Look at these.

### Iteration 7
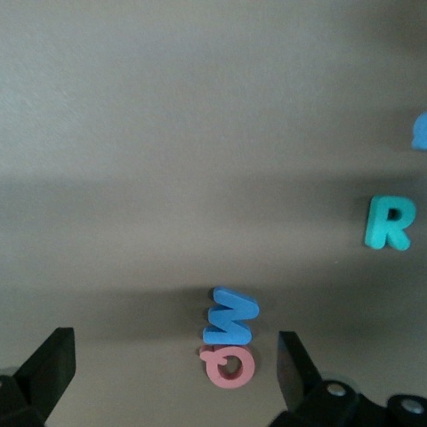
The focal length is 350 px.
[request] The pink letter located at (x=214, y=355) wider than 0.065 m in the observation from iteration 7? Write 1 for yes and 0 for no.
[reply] 0
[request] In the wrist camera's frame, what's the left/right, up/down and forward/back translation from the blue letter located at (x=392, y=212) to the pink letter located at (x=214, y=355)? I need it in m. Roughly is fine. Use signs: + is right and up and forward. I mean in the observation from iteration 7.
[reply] [-0.11, -0.10, +0.01]

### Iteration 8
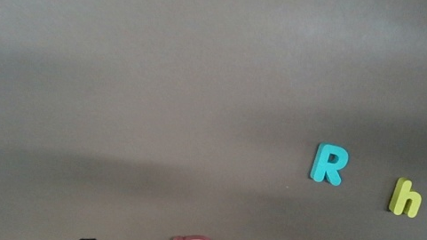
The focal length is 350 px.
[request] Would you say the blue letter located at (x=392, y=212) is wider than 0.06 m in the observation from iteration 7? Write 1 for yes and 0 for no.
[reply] 0
